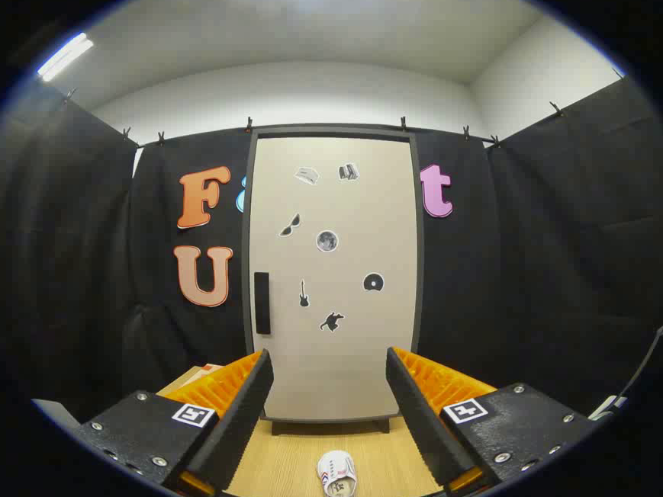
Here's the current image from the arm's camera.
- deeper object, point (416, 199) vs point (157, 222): point (157, 222)
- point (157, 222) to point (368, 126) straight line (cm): 119.3
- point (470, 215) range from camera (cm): 105.7
